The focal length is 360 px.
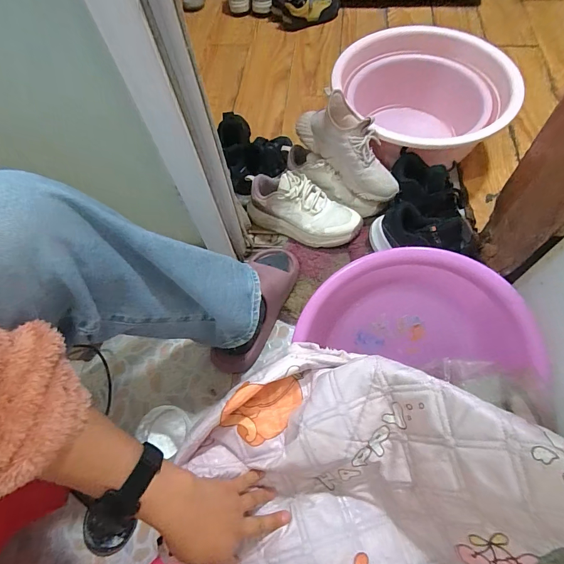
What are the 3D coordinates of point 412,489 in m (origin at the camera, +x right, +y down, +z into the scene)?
(0.153, 0.243, 0.422)

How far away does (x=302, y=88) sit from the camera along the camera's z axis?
1015mm

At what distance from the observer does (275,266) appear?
704 millimetres

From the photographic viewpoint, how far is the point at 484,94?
85.2 cm

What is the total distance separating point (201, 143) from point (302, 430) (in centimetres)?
40.0

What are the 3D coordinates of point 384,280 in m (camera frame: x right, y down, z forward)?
(0.168, -0.003, 0.582)

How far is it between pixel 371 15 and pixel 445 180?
858 mm

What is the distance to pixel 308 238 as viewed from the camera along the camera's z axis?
2.429ft

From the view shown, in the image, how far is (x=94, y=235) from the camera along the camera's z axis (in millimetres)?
357

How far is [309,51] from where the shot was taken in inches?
43.36

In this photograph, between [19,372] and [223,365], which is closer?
[19,372]

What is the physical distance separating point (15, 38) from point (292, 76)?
31.88 inches

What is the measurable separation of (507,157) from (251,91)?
0.694 m

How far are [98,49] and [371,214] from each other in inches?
21.45

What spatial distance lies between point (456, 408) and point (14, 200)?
0.463 metres

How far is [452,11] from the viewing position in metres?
1.144

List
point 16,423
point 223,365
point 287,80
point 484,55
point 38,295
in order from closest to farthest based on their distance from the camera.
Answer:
point 16,423
point 38,295
point 223,365
point 484,55
point 287,80

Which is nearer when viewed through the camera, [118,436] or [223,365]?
[118,436]

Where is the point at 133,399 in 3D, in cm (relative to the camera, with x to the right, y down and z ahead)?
(-27.7, 21.9, 67.3)

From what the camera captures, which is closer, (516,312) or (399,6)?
(516,312)

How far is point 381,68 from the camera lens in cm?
85.6

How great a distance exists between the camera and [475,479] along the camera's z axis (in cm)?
36.8

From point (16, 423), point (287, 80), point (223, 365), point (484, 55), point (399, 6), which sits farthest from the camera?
point (399, 6)
